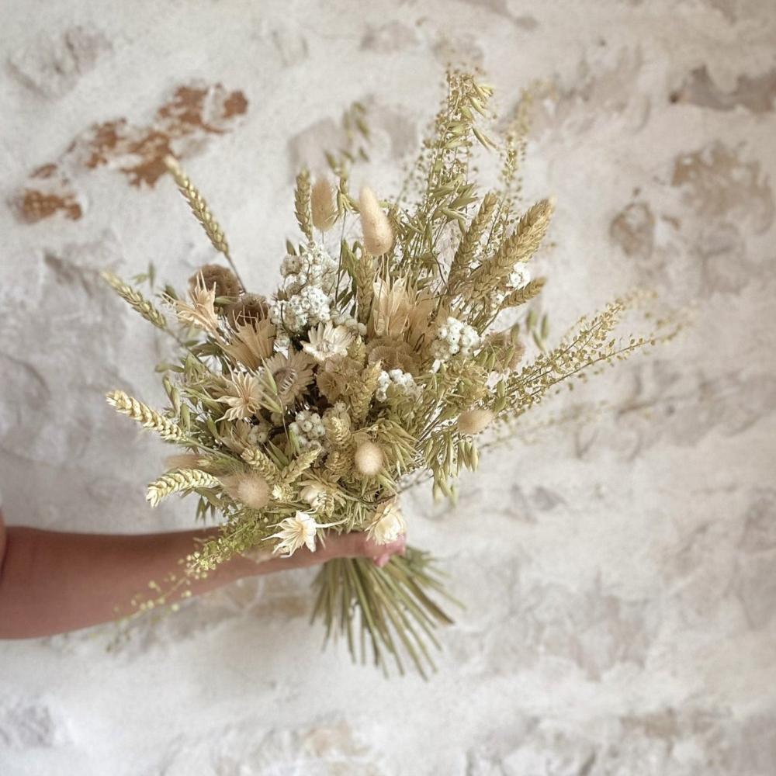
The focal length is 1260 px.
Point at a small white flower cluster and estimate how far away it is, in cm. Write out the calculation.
Pixel: (304, 292)
Edges: (284, 346), (321, 246)
Size in pixels = √((321 - 284)² + (346 - 246)²) = 107 px
Physical size ≈ 7.3 cm
Distance = focal length × physical size / size in pixels = 1260 × 7.3 / 107 = 86.0 cm
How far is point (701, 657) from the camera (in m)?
1.279
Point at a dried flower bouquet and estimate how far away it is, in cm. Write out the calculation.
Pixel: (365, 369)
Edges: (161, 602), (519, 118)
Size in pixels = √((519 - 161)² + (602 - 118)²) = 602 px
Physical size ≈ 41.9 cm
Distance = focal length × physical size / size in pixels = 1260 × 41.9 / 602 = 87.7 cm
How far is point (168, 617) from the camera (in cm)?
118.7
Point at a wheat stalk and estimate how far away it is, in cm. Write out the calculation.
Pixel: (202, 212)
Edges: (168, 156), (244, 286)
Size in pixels = √((244 - 168)² + (286 - 156)²) = 151 px
Physical size ≈ 10.8 cm
Distance = focal length × physical size / size in pixels = 1260 × 10.8 / 151 = 90.1 cm
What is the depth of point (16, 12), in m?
1.113
